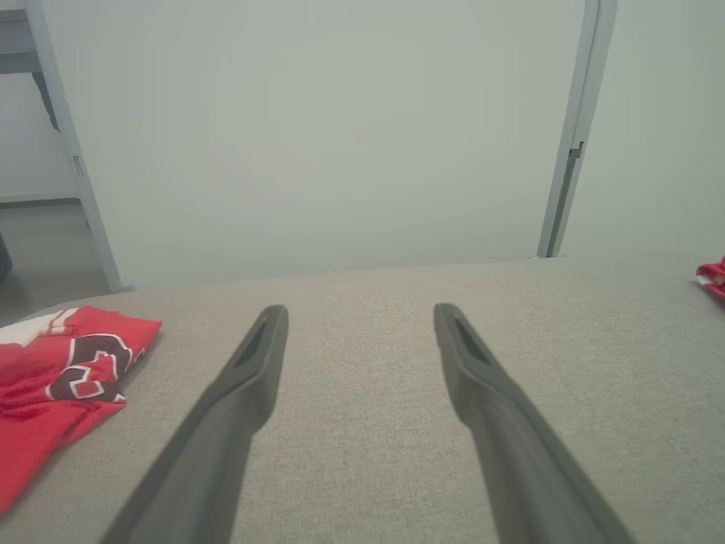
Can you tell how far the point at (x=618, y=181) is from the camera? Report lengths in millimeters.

Approx. 863 mm

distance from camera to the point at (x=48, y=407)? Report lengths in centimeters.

Approx. 25.8 cm

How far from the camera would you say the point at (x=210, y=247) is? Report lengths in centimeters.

Approx. 78.9 cm

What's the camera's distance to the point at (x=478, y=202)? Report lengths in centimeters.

Approx. 82.8 cm

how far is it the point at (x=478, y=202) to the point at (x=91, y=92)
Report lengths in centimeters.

Approx. 77.3 cm

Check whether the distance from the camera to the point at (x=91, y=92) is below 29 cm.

No

